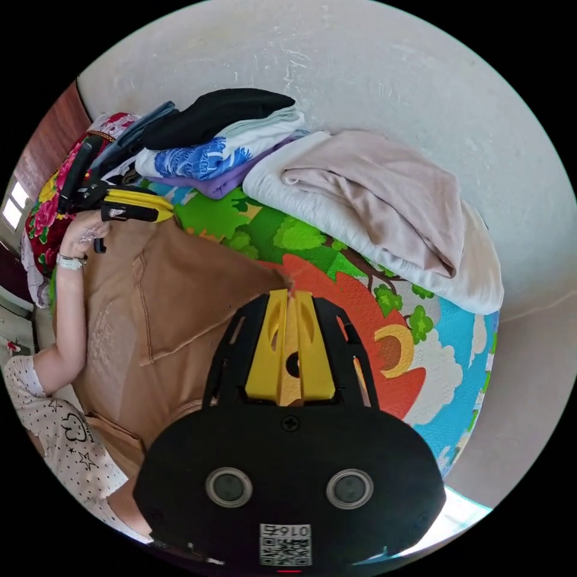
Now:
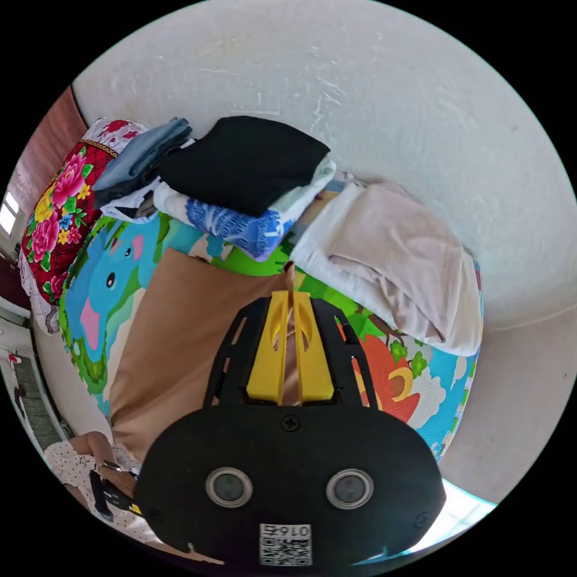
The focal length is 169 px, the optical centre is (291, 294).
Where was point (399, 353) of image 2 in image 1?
[389, 303]
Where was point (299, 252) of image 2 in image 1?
[251, 179]
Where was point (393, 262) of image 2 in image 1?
[357, 166]
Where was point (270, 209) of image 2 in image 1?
[217, 136]
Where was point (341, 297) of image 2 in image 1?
[302, 226]
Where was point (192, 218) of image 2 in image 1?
[157, 165]
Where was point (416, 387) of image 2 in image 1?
[419, 358]
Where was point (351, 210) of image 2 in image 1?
[316, 145]
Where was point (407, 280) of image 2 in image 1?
[379, 180]
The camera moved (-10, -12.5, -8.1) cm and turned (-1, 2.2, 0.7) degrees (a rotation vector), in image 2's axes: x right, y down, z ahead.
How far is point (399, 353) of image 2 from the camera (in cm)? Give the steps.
In image 1: (389, 303)
Lens distortion: too large to triangulate
Depth by eye: about 32.1 cm
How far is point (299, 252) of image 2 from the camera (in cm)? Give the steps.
In image 1: (251, 179)
Lens distortion: too large to triangulate
Depth by eye: about 33.3 cm
